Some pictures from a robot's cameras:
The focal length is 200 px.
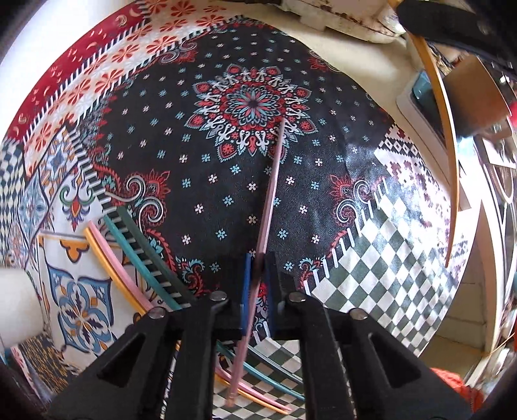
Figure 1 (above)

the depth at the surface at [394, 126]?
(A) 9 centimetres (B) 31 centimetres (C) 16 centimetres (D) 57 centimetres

(C)

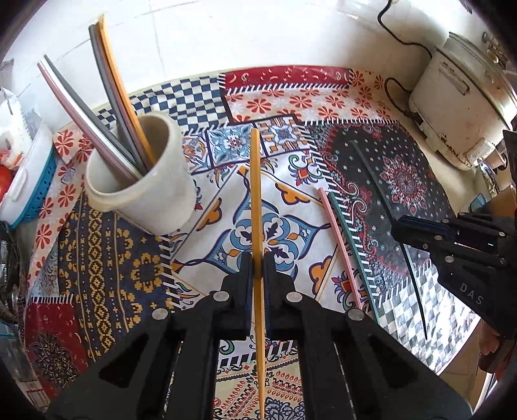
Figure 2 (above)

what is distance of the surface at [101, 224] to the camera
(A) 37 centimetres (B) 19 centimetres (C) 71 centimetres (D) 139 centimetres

(B)

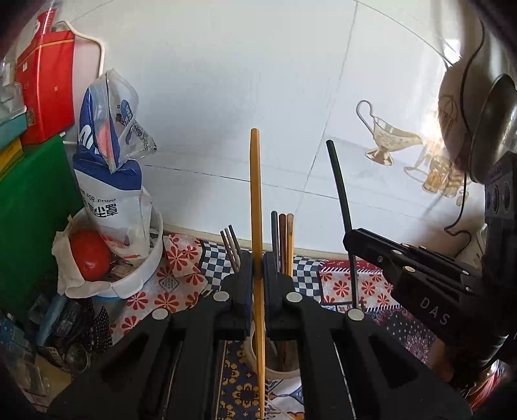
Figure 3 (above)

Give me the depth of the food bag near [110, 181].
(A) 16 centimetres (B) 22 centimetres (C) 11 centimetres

(A)

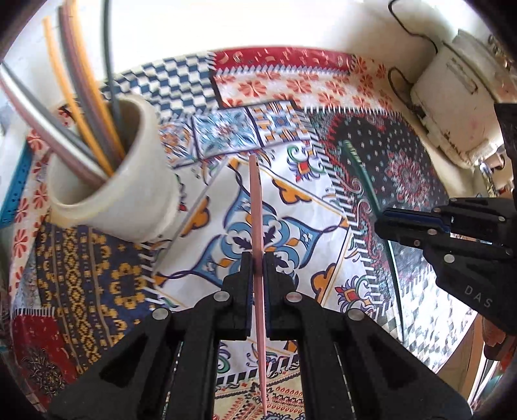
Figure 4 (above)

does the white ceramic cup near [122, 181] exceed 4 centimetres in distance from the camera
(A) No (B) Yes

(B)

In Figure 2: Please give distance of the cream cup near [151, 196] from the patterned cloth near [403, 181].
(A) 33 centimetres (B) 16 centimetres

(A)

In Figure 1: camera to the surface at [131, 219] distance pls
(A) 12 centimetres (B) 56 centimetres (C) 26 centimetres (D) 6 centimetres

(A)

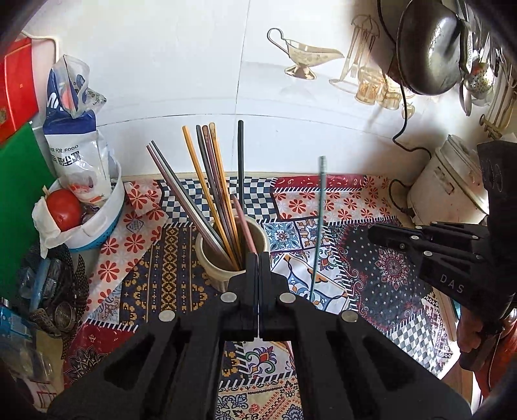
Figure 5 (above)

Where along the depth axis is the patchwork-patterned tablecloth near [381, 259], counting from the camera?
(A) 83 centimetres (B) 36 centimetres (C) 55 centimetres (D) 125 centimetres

(B)

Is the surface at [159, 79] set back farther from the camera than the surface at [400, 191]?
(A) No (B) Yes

(A)

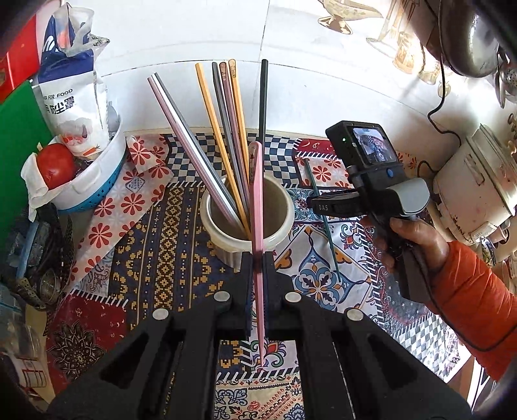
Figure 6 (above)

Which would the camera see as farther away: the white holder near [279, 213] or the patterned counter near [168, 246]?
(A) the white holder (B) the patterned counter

(B)

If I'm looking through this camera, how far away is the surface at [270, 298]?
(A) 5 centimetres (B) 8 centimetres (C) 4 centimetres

(B)

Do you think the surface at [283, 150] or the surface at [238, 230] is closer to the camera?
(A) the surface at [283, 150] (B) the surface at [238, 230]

(B)

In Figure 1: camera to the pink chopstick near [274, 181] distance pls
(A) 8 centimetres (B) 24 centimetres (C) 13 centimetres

(C)

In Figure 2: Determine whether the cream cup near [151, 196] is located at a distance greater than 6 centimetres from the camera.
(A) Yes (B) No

(A)

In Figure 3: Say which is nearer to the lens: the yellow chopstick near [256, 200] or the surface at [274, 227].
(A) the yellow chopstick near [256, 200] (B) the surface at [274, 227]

(A)

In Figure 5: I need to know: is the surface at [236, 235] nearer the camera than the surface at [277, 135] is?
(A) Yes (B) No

(A)

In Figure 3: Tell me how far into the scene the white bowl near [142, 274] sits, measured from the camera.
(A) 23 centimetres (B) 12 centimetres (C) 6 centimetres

(A)

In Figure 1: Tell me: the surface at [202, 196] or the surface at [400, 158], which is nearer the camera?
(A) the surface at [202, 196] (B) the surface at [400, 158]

(A)

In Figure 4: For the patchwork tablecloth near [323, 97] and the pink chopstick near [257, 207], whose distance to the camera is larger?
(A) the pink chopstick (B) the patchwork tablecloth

(B)

